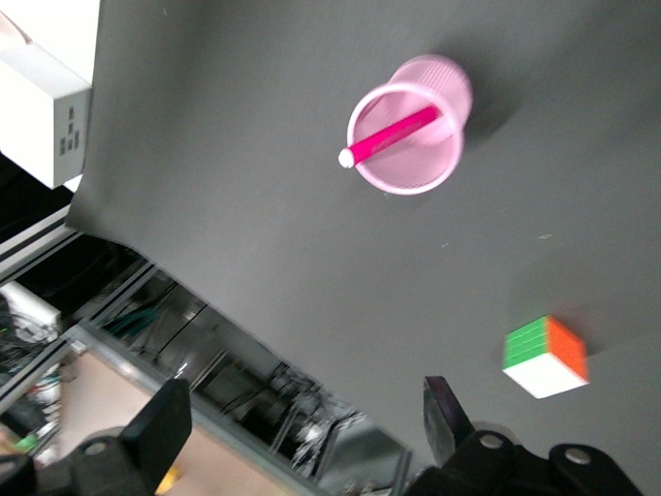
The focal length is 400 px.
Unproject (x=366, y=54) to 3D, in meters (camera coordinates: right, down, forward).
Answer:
(0.030, -0.186, 0.374)

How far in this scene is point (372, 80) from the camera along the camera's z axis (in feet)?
1.26

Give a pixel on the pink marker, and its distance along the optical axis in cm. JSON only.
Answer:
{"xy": [392, 137], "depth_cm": 31.8}

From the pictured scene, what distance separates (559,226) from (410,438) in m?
0.53

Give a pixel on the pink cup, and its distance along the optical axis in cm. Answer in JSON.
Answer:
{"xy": [413, 155], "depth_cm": 37.3}

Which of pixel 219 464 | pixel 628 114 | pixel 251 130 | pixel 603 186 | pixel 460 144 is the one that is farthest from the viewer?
pixel 219 464

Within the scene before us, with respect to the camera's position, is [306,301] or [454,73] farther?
[306,301]

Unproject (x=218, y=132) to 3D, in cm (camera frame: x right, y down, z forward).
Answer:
(-14.2, -14.8, 49.3)

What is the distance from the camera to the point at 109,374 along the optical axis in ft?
3.99

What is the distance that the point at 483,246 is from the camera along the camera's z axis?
1.478ft

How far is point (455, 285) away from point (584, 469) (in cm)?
42.0

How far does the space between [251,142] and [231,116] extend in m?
0.04

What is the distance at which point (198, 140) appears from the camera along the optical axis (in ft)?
1.68

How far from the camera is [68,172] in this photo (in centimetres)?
61.4

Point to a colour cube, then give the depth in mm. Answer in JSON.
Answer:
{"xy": [546, 357], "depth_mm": 436}

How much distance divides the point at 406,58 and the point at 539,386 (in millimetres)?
390

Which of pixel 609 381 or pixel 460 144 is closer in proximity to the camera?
pixel 460 144

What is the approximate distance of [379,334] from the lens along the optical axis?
611 mm

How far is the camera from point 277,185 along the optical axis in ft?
1.67

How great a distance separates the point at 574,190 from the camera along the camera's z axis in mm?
378
